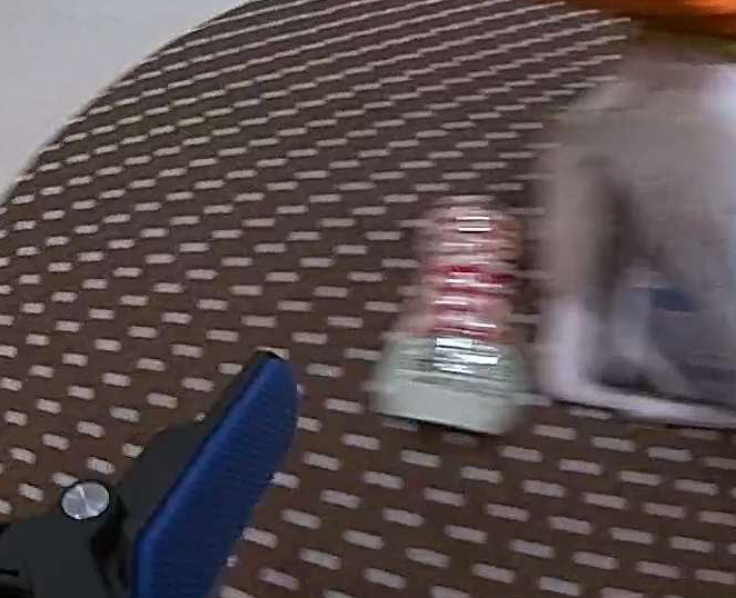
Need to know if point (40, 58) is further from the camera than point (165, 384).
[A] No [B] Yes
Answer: B
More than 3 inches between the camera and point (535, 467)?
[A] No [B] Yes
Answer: B
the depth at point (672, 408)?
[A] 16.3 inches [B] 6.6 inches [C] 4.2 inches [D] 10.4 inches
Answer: B
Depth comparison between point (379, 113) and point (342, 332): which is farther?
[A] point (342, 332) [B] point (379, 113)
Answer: B
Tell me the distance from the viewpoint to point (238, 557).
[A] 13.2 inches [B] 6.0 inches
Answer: B
